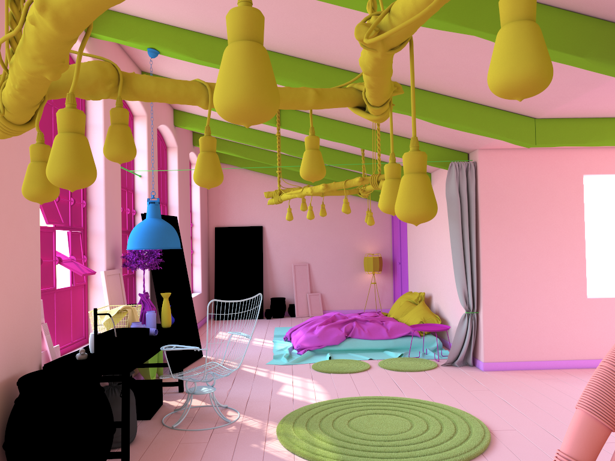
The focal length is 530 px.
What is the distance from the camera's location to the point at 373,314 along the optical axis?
32.5 feet

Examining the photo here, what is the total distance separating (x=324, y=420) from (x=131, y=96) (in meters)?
3.99

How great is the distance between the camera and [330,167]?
1116 cm

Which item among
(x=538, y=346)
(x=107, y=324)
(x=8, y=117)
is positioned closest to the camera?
(x=8, y=117)

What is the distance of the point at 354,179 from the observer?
634 centimetres

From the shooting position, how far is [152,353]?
491 centimetres

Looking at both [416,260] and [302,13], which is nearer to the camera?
[302,13]

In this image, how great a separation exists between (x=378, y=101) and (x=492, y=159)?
19.1 feet

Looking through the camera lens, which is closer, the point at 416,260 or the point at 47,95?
the point at 47,95

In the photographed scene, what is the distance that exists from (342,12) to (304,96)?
248 cm

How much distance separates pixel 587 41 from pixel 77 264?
4702 millimetres

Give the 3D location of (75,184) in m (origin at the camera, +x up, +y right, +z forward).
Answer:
(0.11, -0.49, 1.13)

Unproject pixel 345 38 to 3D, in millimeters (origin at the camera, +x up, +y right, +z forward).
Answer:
(1697, 327, 4563)

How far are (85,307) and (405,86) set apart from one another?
4.03 metres

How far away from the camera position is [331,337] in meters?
8.37

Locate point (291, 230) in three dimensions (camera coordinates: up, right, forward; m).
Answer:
(0.14, -0.39, 12.98)

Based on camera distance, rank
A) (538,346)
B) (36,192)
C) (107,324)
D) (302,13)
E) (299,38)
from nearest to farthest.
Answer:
(36,192), (302,13), (299,38), (107,324), (538,346)

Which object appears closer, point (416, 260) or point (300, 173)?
point (300, 173)

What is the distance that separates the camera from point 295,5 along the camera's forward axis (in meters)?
4.17

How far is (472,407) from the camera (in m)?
5.46

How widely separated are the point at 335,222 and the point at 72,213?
8248mm

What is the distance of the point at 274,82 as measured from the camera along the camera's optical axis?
80 centimetres

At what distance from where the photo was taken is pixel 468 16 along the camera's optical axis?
3294 mm
